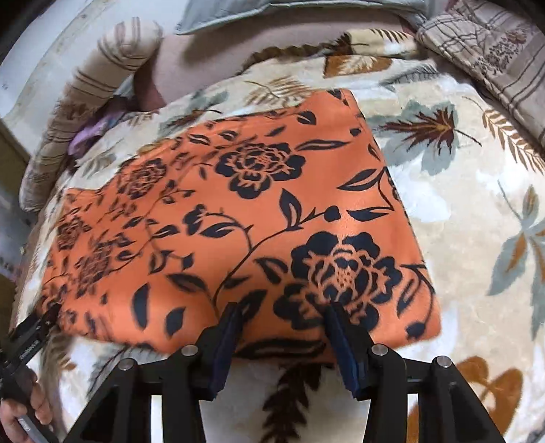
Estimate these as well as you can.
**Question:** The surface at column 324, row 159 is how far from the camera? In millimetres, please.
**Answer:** 177

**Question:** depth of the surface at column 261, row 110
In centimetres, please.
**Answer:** 29.5

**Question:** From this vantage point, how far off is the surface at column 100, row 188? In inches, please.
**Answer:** 13.6

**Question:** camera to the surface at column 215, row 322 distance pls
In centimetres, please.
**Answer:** 11.6

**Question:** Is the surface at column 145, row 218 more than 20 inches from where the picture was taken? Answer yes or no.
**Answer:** No.

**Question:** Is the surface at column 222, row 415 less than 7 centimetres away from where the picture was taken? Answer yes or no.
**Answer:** No.

